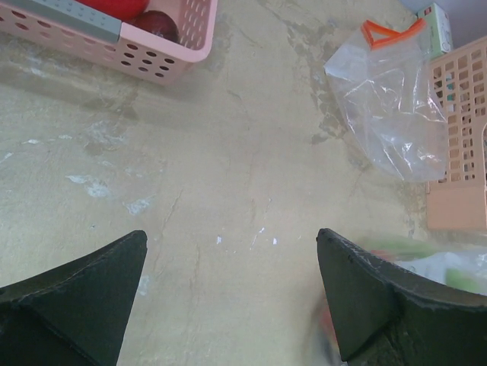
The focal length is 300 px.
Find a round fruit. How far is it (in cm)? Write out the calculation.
Pixel: (156, 22)
Edges: (139, 15), (178, 31)
Size in the image = sqrt((178 - 139)^2 + (31 - 15)^2) = 42 px
Real size: about 3.4 cm
Distance from the camera = focal length * real size / size in the image = 300 * 3.4 / 42 = 24.3 cm
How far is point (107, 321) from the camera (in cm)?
10.5
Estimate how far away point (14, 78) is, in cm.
23.1
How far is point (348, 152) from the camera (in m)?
0.428
